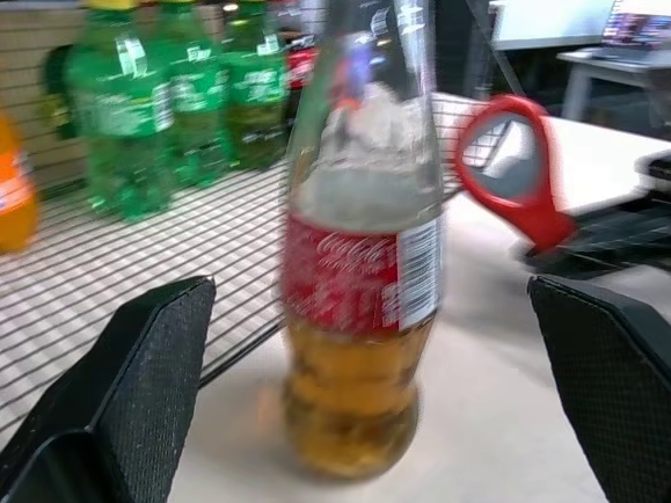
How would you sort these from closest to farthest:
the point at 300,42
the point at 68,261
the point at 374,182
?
the point at 374,182 → the point at 68,261 → the point at 300,42

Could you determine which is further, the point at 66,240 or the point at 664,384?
the point at 66,240

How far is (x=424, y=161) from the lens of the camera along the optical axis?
130mm

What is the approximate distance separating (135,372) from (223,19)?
38.6 centimetres

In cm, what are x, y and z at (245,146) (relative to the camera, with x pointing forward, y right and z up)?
(42.6, -8.4, 9.8)

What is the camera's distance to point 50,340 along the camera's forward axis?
0.746 ft

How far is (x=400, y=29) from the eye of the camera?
4.79 inches

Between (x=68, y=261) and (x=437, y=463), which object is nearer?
(x=437, y=463)

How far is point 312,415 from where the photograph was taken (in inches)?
6.57

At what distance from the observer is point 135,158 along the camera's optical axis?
324 mm

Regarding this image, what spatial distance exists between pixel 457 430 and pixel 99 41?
0.306m

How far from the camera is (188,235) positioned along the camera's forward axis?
1.066 ft

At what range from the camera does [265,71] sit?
38.9cm

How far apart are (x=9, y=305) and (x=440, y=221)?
24.4cm

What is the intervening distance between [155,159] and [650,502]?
13.24 inches

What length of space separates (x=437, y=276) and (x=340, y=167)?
48 millimetres

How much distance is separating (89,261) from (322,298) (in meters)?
0.217

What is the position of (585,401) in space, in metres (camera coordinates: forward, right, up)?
(0.081, 0.045, -0.027)

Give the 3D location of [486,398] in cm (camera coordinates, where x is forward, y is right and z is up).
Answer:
(20.3, 6.7, -6.6)

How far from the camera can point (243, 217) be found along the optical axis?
35.2cm

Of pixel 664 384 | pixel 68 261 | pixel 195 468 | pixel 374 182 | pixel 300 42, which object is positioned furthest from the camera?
pixel 300 42

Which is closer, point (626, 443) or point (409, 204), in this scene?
point (626, 443)

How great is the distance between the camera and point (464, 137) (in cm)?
22.8
